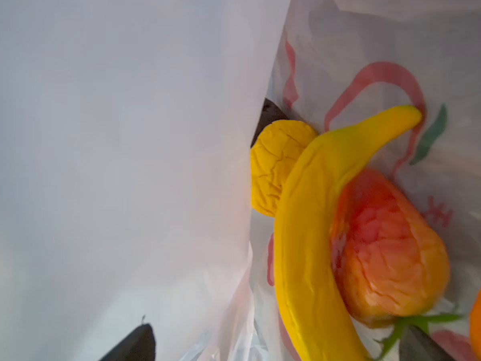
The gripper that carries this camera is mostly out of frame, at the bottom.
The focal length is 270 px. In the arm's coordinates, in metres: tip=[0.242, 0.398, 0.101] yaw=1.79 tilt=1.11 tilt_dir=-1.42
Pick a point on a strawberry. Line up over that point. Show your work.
Strawberry: pixel (392, 246)
Going straight down, the gripper lands at: (345, 311)
Gap right in the picture ≈ -0.002 m
Gap up in the picture ≈ 0.021 m
Picture right, in the arm's axes = (cos(yaw), sin(yaw)) = (cos(1.79), sin(1.79)) = (-0.217, 0.976)
Picture up, in the arm's axes = (-sin(yaw), cos(yaw)) = (-0.976, -0.217)
Move = gap right * picture right + gap up * picture up = -0.002 * (-0.217, 0.976) + 0.021 * (-0.976, -0.217) = (-0.020, -0.007) m
New position = tip + move = (0.242, 0.398) + (-0.020, -0.007) = (0.222, 0.391) m
Length of the move = sqrt((-0.020)^2 + (-0.007)^2) = 0.021 m
Lined up before the move (within 0.02 m)? 0.021 >= 0.02, so no
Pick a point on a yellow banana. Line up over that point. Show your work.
Yellow banana: pixel (313, 246)
Going straight down, the gripper lands at: (345, 311)
Gap right in the picture ≈ -0.017 m
Gap up in the picture ≈ 0.019 m
Picture right, in the arm's axes = (cos(yaw), sin(yaw)) = (cos(1.79), sin(1.79)) = (-0.217, 0.976)
Picture up, in the arm's axes = (-sin(yaw), cos(yaw)) = (-0.976, -0.217)
Move = gap right * picture right + gap up * picture up = -0.017 * (-0.217, 0.976) + 0.019 * (-0.976, -0.217) = (-0.015, -0.021) m
New position = tip + move = (0.242, 0.398) + (-0.015, -0.021) = (0.227, 0.377) m
Length of the move = sqrt((-0.015)^2 + (-0.021)^2) = 0.026 m
Lined up before the move (within 0.02 m)? 0.026 >= 0.02, so no
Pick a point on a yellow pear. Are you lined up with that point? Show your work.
Yellow pear: pixel (275, 163)
Going straight down, the gripper lands at: (345, 311)
Gap right in the picture ≈ -0.082 m
Gap up in the picture ≈ 0.033 m
Picture right, in the arm's axes = (cos(yaw), sin(yaw)) = (cos(1.79), sin(1.79)) = (-0.217, 0.976)
Picture up, in the arm's axes = (-sin(yaw), cos(yaw)) = (-0.976, -0.217)
Move = gap right * picture right + gap up * picture up = -0.082 * (-0.217, 0.976) + 0.033 * (-0.976, -0.217) = (-0.014, -0.087) m
New position = tip + move = (0.242, 0.398) + (-0.014, -0.087) = (0.228, 0.311) m
Length of the move = sqrt((-0.014)^2 + (-0.087)^2) = 0.088 m
Lined up (within 0.02 m)? 0.088 >= 0.02, so no
